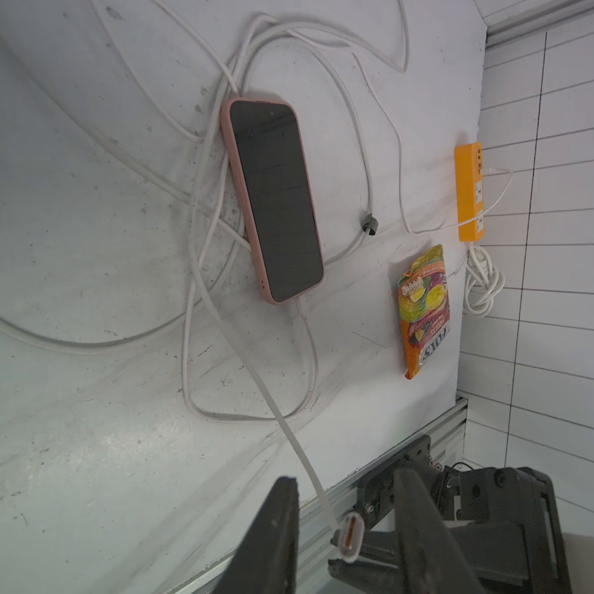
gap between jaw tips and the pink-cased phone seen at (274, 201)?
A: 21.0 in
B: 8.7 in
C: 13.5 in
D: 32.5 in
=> B
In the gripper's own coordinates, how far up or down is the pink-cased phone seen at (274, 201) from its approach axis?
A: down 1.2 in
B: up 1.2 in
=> B
